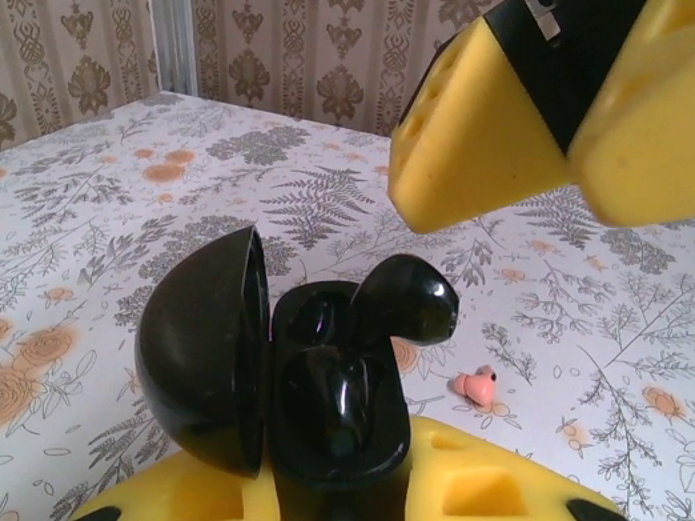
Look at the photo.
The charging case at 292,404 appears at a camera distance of seven centimetres.
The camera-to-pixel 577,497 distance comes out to six centimetres.
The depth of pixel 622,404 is thirty centimetres.
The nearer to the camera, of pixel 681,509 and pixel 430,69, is pixel 430,69.
